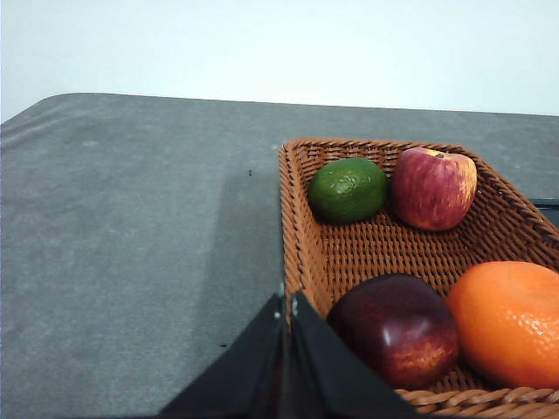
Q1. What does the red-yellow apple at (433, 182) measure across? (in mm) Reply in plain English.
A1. Close to 68 millimeters.

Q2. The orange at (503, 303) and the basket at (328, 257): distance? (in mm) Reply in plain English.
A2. Somewhere around 139 millimeters.

